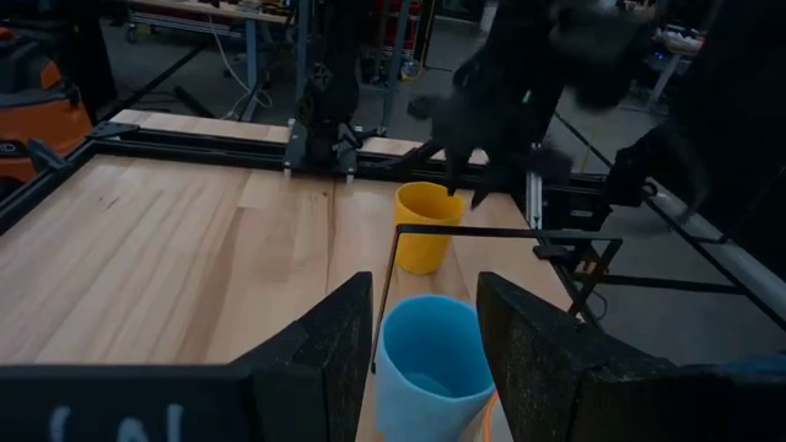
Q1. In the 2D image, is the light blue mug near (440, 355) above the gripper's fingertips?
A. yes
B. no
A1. B

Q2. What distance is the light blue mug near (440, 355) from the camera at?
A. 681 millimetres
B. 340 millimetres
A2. B

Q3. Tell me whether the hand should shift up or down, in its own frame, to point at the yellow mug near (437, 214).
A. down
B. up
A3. A

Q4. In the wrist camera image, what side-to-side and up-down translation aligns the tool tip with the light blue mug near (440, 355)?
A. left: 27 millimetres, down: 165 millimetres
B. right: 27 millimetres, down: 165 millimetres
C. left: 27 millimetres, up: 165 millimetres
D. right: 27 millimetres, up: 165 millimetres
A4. B

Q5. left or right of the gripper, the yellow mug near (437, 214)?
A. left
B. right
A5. B

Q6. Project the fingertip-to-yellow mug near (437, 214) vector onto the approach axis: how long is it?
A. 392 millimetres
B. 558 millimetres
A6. A

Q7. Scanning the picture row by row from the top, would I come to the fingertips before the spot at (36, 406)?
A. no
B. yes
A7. B

